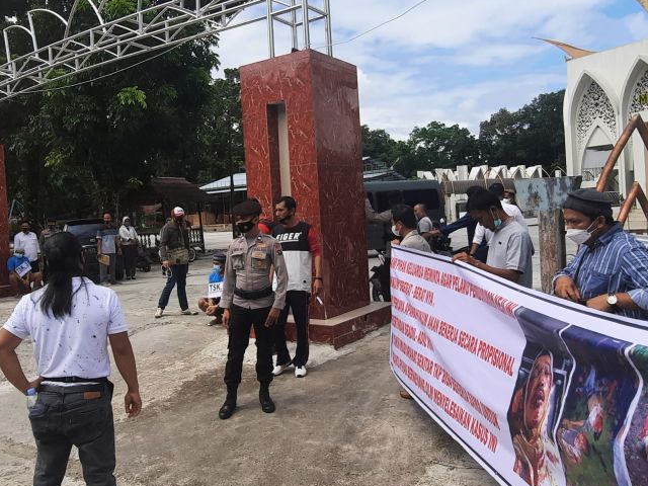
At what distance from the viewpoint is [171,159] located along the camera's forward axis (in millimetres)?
20072

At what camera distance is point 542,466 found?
110 inches

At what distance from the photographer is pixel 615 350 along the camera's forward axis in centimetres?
231

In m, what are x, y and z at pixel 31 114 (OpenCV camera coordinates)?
(-9.07, -3.98, 18.23)

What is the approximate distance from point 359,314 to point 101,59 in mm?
12304

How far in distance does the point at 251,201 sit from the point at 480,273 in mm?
2076

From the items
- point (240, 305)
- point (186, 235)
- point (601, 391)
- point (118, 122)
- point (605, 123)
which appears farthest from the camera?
point (605, 123)

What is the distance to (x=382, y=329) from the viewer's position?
7414 mm

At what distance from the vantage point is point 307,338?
5.75 metres

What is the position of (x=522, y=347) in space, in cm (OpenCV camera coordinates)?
(92, 48, 296)

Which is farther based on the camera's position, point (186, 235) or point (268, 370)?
point (186, 235)

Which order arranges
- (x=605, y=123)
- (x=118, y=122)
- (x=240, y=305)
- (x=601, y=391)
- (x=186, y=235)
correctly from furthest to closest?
(x=605, y=123) → (x=118, y=122) → (x=186, y=235) → (x=240, y=305) → (x=601, y=391)

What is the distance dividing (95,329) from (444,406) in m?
2.21

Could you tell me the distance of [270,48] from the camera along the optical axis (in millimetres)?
6911

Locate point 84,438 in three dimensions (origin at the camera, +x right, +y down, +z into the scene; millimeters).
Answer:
(-1088, 885, 2759)

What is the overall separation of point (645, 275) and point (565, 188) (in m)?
7.12

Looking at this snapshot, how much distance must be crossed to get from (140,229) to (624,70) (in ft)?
82.4

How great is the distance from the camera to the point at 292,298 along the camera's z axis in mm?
5651

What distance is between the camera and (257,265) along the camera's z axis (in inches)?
186

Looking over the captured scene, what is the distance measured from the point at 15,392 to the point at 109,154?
13050 millimetres

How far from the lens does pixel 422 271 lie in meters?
4.38

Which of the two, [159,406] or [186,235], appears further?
[186,235]

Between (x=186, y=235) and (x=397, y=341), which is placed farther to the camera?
(x=186, y=235)
